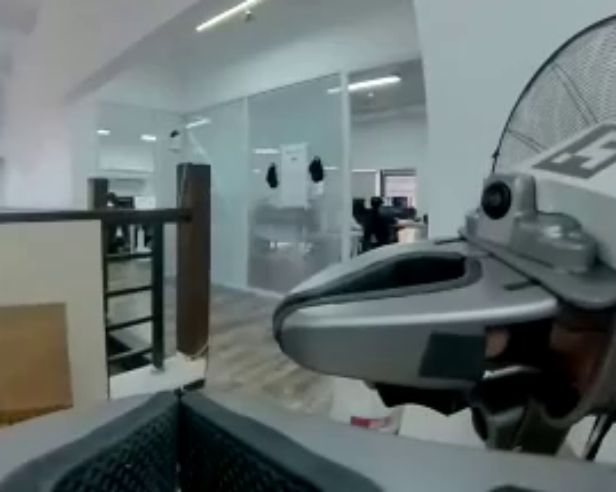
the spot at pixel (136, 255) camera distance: 156 cm
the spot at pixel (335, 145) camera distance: 347 cm
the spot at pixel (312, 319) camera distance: 14 cm
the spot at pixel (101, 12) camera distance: 211 cm
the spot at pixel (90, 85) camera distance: 254 cm
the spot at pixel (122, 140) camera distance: 390 cm
